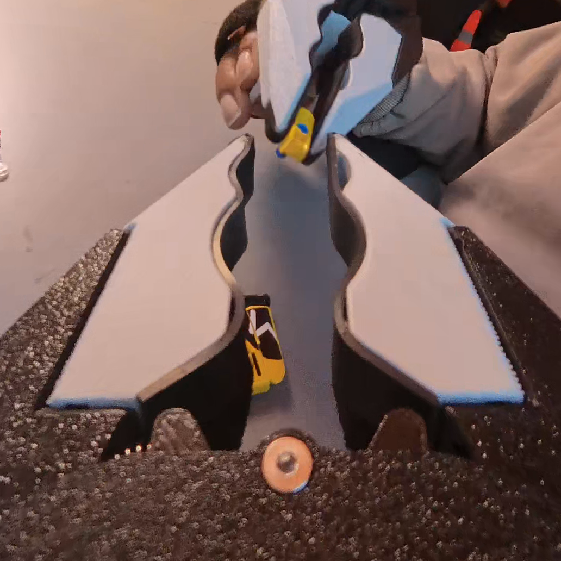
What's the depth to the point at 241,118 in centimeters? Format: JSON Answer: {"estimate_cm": 18.8}
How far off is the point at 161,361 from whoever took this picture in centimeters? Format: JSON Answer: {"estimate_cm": 7.3}
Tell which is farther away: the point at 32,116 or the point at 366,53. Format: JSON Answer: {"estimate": "point at 32,116"}
